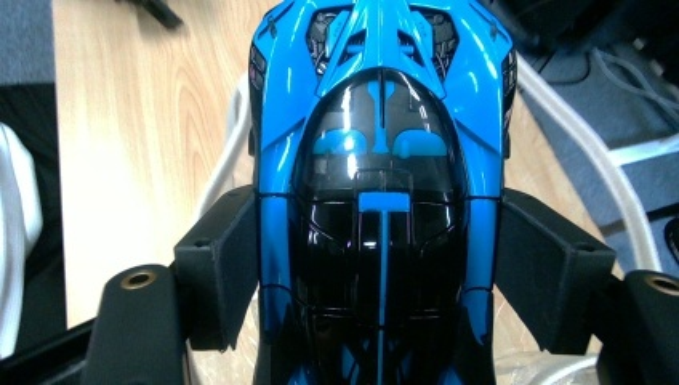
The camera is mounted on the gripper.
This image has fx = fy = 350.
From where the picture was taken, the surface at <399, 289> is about 7.3 cm away.
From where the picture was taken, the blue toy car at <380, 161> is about 7.4 cm away.
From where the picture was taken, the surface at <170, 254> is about 33.0 cm away.
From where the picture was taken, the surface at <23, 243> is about 31.5 cm away.
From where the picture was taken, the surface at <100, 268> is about 31.1 cm away.
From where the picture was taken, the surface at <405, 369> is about 7.6 cm away.
